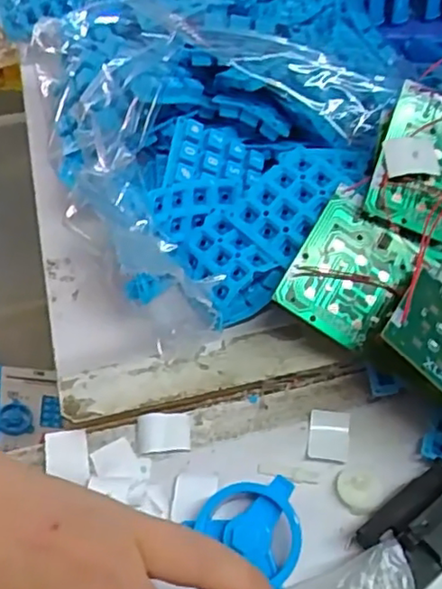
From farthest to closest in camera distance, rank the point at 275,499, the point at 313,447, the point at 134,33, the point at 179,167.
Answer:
the point at 134,33
the point at 179,167
the point at 313,447
the point at 275,499

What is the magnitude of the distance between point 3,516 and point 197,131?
25.0 centimetres

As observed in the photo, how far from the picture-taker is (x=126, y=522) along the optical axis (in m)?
0.208

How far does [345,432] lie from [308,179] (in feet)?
0.446

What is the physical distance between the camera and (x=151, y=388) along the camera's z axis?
337 mm

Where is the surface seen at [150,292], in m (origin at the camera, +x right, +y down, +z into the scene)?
(-0.039, -0.001, 0.363)

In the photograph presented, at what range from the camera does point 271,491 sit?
29.3 centimetres

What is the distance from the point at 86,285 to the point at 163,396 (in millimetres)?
87

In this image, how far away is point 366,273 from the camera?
0.335m

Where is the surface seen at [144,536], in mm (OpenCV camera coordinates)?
(-24, 76, 205)

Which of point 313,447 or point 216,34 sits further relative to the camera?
point 216,34

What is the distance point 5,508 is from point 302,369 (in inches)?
7.39

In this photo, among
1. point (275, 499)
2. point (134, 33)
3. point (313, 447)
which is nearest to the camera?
point (275, 499)

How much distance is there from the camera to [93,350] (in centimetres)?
35.2

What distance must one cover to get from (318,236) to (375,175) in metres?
0.044

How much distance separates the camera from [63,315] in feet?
1.215

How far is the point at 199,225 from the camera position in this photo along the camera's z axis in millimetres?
366

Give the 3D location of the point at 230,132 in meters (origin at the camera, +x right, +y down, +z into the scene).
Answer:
(0.006, -0.100, 0.405)

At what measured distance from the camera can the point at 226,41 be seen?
0.385 meters

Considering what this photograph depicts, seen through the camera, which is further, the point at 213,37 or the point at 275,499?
the point at 213,37

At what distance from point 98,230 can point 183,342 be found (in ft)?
0.275

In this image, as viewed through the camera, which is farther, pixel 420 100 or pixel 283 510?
pixel 420 100

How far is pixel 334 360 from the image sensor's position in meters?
0.346
